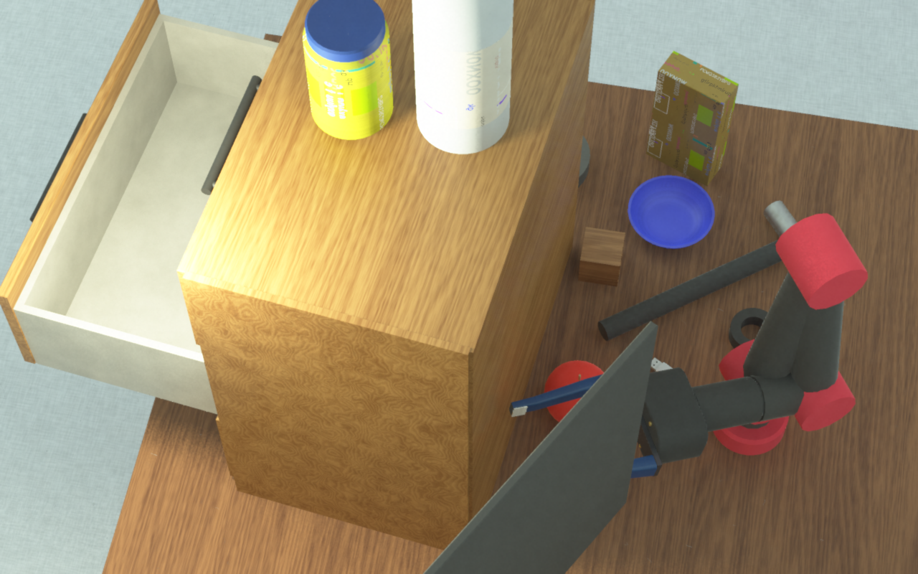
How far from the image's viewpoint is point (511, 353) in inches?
75.59

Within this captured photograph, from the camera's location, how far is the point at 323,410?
1.829m

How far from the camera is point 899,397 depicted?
7.013 feet

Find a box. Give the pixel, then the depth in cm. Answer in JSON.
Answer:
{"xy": [691, 118], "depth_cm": 219.6}

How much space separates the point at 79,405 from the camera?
2.882 m

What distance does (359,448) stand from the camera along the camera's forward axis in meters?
1.880

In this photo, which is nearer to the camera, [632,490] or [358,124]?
[358,124]

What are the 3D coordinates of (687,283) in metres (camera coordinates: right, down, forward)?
(0.269, -0.005, 2.188)

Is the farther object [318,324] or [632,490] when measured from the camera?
[632,490]

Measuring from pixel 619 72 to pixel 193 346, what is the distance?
1406 mm

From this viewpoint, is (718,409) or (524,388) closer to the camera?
(718,409)

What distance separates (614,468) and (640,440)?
0.551 ft

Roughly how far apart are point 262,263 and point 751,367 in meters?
0.586

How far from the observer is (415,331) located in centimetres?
165.1

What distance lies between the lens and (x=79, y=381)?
2903mm

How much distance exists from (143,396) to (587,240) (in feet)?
3.194

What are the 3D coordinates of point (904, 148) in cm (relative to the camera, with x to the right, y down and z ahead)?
(55.4, -17.3, 231.3)

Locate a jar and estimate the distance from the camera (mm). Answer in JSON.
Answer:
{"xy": [348, 67], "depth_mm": 1655}

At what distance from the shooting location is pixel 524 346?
6.627 ft
